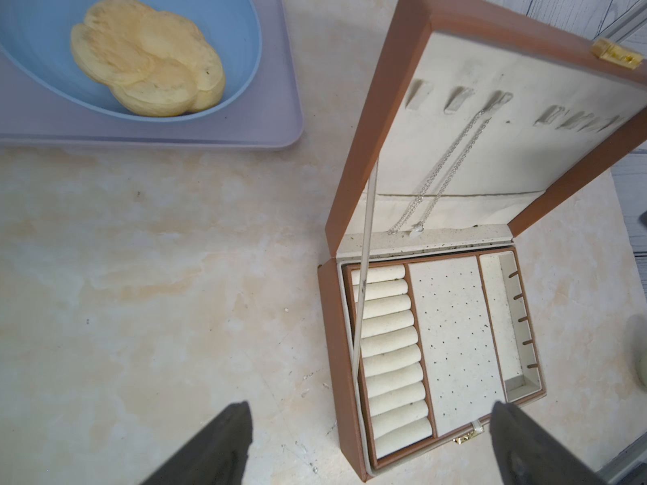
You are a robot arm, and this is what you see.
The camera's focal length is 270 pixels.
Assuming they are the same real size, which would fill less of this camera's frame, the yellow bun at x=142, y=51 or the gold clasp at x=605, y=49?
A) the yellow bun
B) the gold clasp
A

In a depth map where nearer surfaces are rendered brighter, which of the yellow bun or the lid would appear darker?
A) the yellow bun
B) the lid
A

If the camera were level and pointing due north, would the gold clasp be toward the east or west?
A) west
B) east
B

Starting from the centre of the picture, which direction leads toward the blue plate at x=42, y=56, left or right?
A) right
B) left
B

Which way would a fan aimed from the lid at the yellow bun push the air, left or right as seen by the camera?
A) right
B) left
B

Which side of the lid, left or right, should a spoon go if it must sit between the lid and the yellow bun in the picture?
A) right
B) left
B

